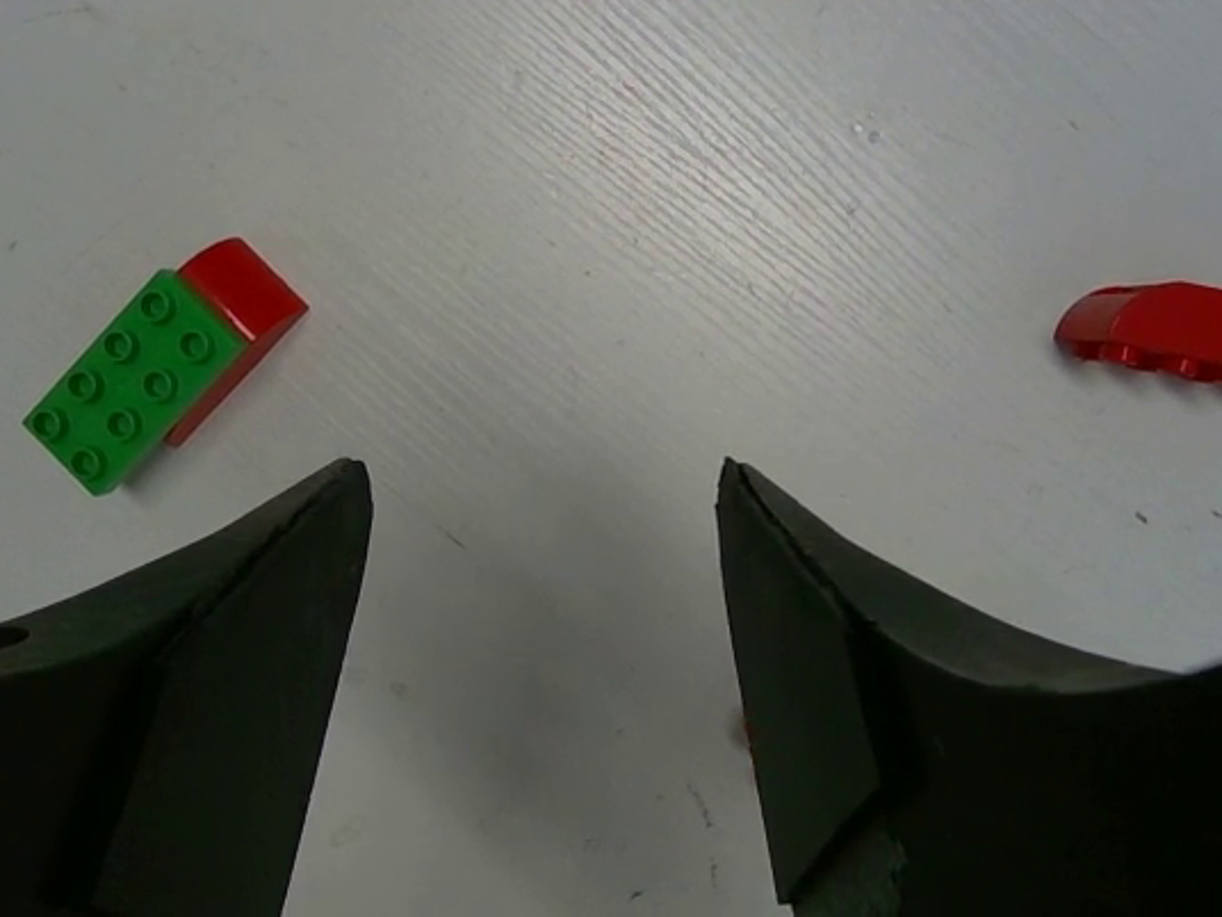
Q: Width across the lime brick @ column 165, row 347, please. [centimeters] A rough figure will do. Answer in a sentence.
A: For the lime brick @ column 165, row 347, the width is 3 centimeters.
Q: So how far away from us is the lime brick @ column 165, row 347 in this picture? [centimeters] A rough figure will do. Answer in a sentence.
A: Seen from the camera, the lime brick @ column 165, row 347 lies at a depth of 26 centimeters.
